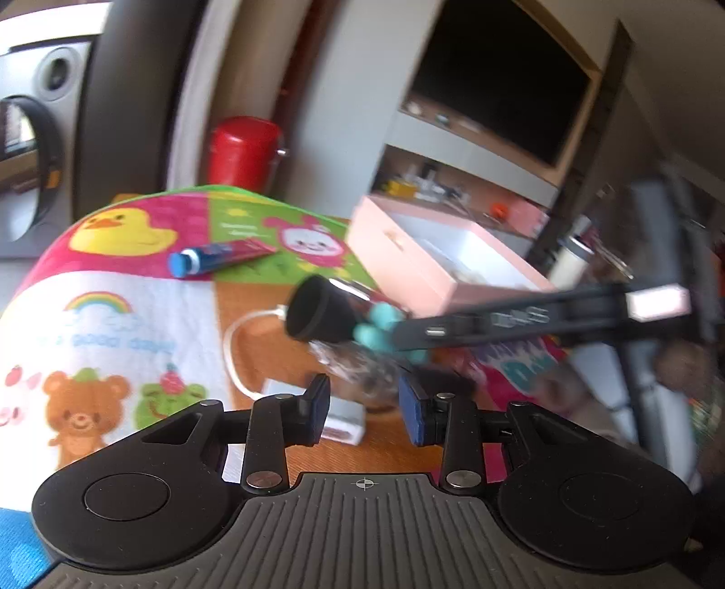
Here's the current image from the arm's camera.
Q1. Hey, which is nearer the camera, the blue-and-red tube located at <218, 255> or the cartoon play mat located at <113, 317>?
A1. The cartoon play mat is closer.

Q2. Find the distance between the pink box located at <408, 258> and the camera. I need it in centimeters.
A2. About 32.0 cm.

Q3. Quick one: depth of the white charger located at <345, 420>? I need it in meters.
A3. The camera is 0.184 m from the white charger located at <345, 420>.

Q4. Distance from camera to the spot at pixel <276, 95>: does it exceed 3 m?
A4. No.

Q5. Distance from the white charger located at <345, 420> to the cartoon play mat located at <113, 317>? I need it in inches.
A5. Best guess: 7.2 in.

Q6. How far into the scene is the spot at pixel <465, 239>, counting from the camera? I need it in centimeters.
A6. 51.2 cm.

